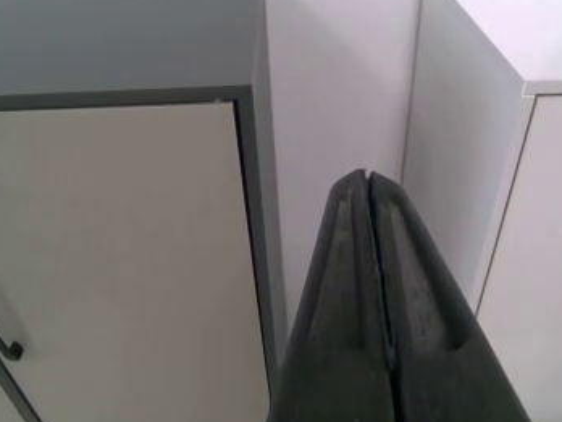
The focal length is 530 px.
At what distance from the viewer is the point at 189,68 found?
33.3 cm

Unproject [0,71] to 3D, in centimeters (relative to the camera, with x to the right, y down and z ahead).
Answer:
(-17.3, -8.6, 34.6)

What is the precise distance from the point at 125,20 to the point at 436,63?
10.96 inches

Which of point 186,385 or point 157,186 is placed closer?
point 157,186

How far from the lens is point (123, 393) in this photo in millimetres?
510

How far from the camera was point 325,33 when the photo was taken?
22.37 inches

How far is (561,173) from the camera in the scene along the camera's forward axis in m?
0.35

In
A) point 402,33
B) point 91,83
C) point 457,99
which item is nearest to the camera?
point 91,83

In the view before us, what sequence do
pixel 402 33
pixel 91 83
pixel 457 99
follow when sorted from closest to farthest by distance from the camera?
pixel 91 83, pixel 457 99, pixel 402 33

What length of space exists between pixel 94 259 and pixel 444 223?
1.011 feet

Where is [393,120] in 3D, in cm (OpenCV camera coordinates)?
(13.4, -10.9, 63.5)

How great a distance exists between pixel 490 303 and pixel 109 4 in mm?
395

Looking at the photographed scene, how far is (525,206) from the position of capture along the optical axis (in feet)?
1.20

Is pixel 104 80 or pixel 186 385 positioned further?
pixel 186 385

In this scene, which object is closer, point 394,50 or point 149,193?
point 149,193

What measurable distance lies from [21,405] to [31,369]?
0.201ft

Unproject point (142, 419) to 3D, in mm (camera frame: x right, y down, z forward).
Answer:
(-136, 206, 541)

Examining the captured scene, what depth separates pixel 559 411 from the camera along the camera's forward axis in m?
0.57

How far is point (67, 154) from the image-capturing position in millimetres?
341

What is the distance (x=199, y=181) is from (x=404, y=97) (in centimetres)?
35.0

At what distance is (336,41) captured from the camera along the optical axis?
57.5 cm

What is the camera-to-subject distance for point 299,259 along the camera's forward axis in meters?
0.79

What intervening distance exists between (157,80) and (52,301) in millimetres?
208
